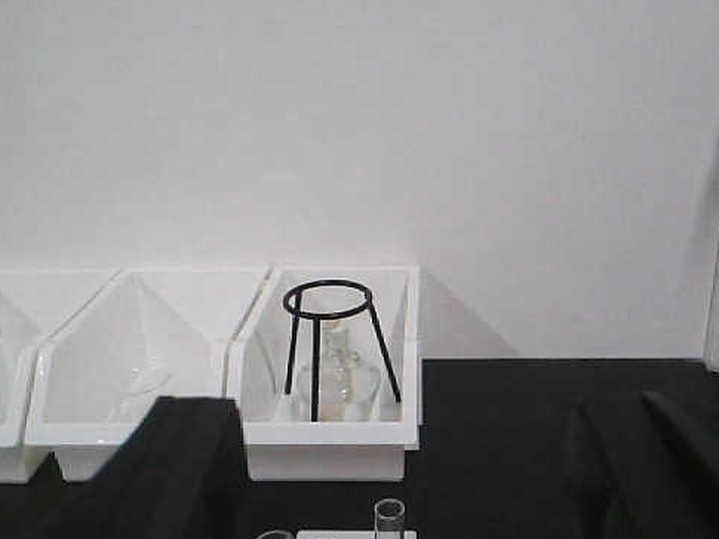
> For this photo, is the spot at pixel column 100, row 136 or the spot at pixel column 319, row 453 closer to the camera? Return JSON.
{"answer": "spot at pixel column 319, row 453"}
> depth from camera for the spot at pixel column 518, row 276
Answer in inches. No need to be exact. Return JSON.
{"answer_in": 30}
> Okay, the spot at pixel column 337, row 498 versus the spot at pixel column 438, row 77: which one's closer to the camera? Return JSON.
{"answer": "spot at pixel column 337, row 498"}
> What's the depth of the spot at pixel column 141, row 114 in this frame? Answer in inches. No need to be exact. Return JSON.
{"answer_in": 29}
> Where along the depth axis is the spot at pixel column 243, row 14, counting from the camera? Answer in inches. No need to be exact. Return JSON.
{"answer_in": 27}
> Based on this photo, what's the distance between the spot at pixel column 243, row 14 and the spot at pixel column 319, row 453? Answer in inches. No need to be exact. Return JSON.
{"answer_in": 16}
